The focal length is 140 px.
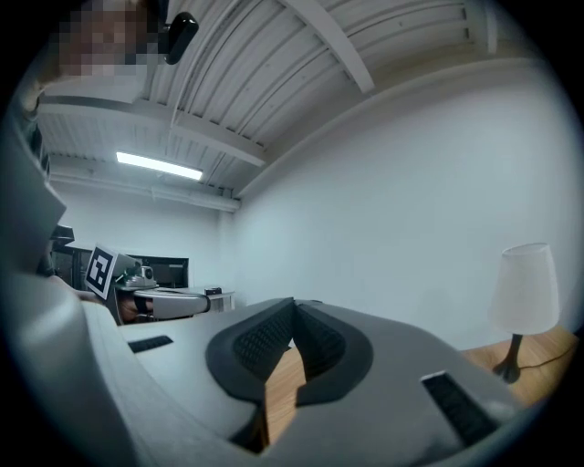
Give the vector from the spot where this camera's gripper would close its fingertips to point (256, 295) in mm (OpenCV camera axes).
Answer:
(-484, 885, 1741)

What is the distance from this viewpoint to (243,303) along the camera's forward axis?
2113mm

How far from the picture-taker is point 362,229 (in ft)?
3.14

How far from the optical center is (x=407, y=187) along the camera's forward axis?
28.75 inches

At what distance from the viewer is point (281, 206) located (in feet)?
5.35

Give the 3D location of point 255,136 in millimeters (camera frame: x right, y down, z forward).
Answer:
(-468, -1236, 1613)

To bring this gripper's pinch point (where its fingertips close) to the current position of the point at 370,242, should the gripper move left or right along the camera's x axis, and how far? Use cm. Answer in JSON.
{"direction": "right", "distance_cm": 56.8}

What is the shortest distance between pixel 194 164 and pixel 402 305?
310.2cm

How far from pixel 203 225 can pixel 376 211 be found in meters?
2.94

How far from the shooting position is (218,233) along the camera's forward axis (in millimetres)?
2728

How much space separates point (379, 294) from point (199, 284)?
2.86 metres

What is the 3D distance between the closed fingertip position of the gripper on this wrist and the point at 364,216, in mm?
1016

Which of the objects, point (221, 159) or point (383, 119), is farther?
point (221, 159)

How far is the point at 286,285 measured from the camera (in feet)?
4.77

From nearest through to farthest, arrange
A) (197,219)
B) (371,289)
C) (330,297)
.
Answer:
1. (371,289)
2. (330,297)
3. (197,219)

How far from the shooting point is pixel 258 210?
1989mm

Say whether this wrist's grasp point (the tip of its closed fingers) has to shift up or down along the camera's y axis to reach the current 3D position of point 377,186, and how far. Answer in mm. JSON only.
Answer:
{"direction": "up", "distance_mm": 362}

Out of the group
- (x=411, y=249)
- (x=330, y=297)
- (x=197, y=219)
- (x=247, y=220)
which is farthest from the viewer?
(x=197, y=219)

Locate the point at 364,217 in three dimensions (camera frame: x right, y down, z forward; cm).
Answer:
(53.8, -8.8, 95.0)

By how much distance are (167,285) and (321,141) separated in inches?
137.31

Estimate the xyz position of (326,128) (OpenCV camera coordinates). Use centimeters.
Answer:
(34.5, -100.4, 117.6)

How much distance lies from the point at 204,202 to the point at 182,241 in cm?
90.8

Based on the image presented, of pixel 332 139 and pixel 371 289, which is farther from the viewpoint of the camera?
pixel 332 139

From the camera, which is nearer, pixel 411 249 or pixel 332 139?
pixel 411 249

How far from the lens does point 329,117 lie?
3.581 feet

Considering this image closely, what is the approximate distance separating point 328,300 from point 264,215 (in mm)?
1307

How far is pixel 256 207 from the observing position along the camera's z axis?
2.03 meters
